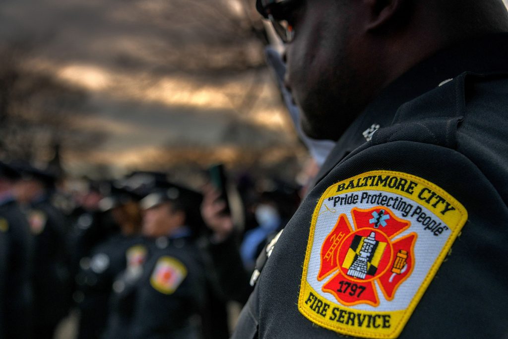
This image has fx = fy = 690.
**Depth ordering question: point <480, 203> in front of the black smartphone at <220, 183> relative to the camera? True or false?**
true

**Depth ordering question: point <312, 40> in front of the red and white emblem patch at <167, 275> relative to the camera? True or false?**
true

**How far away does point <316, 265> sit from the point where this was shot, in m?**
It's 1.004 m away.

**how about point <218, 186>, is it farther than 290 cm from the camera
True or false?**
false

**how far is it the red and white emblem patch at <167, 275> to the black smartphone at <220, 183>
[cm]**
~36.5 cm

